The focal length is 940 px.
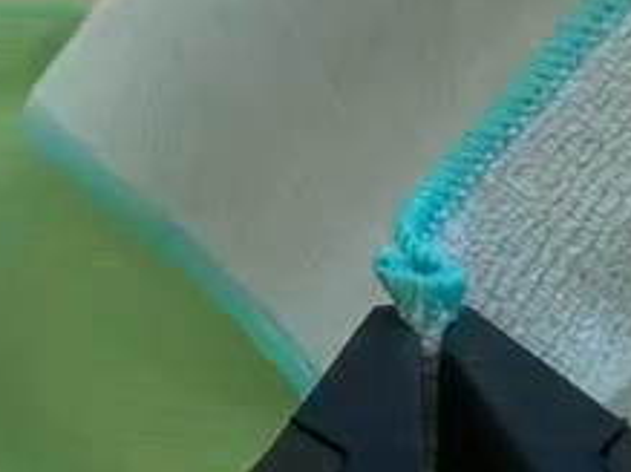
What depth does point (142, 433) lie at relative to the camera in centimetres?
19.4

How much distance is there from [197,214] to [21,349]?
0.052 m

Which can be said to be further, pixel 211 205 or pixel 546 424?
pixel 211 205

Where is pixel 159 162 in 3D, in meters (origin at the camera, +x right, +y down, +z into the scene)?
(-0.029, -0.014, 0.173)

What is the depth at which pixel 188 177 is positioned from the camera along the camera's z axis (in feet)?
0.567

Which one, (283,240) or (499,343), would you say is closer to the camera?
(499,343)

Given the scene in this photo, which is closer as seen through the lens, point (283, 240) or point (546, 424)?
point (546, 424)

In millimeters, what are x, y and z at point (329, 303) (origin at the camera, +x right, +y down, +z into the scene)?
(3, 12, 174)

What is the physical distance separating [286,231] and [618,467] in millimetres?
111

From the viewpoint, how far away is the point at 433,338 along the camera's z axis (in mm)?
95

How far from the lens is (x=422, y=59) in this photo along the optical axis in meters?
0.172

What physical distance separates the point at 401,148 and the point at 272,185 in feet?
0.082

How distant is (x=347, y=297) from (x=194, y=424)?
0.046 meters

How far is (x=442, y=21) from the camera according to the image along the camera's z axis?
0.171 m

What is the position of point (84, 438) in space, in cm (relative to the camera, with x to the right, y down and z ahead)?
(-4.7, 4.2, 19.5)

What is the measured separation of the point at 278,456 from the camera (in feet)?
0.231

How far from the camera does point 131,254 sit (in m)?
0.194

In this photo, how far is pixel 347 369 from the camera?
8.6 cm

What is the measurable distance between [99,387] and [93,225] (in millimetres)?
33

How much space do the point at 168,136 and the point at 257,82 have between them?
0.019 metres

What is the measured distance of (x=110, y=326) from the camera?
7.64 inches
